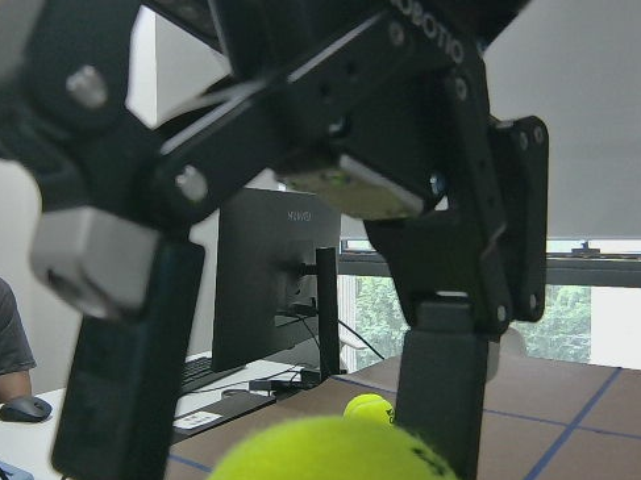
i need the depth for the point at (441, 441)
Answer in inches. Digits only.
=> 6.3
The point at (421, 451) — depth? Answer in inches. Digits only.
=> 4.6
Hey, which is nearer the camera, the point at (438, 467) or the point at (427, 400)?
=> point at (438, 467)
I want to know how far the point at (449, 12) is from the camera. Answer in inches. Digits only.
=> 5.9
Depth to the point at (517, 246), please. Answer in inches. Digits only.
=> 7.2
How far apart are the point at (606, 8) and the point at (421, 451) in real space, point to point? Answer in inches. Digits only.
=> 83.6
